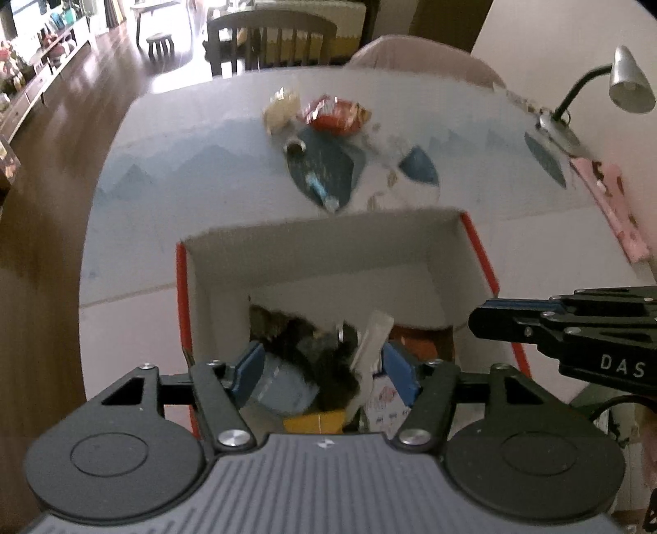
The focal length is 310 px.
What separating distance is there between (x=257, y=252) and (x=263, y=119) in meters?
0.312

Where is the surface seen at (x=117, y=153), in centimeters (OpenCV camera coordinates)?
(-35.0, -20.7, 40.4)

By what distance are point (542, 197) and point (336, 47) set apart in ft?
6.078

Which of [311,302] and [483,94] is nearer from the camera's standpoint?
[311,302]

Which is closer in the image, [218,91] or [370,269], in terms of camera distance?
[370,269]

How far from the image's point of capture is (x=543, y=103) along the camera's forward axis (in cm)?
78.6

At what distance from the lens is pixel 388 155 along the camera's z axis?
1.539 ft

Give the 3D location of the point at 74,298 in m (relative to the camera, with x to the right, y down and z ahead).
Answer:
(-1.110, 0.100, 1.035)

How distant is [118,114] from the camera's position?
61.40 inches

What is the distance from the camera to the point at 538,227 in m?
0.459

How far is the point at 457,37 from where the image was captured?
5.691 feet

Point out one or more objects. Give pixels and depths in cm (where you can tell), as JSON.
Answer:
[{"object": "red snack bag", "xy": [339, 115], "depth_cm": 45.1}, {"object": "cardboard box", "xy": [444, 263], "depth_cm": 34.2}, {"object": "desk lamp", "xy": [628, 80]}, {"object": "table", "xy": [185, 173], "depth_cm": 40.0}, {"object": "pale snack bag", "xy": [281, 109], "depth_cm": 43.5}]

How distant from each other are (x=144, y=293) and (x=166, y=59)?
110.46 inches

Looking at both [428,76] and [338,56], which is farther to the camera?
[338,56]

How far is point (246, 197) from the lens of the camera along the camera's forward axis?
39.3cm

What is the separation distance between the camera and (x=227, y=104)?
0.483 m

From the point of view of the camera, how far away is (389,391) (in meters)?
0.255

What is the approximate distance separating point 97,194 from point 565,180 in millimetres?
964
